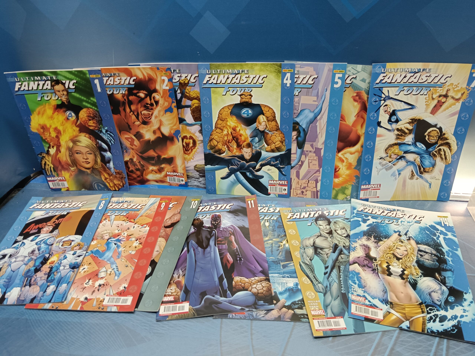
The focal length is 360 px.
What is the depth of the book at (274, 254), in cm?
60.6
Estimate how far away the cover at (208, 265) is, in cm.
61.6
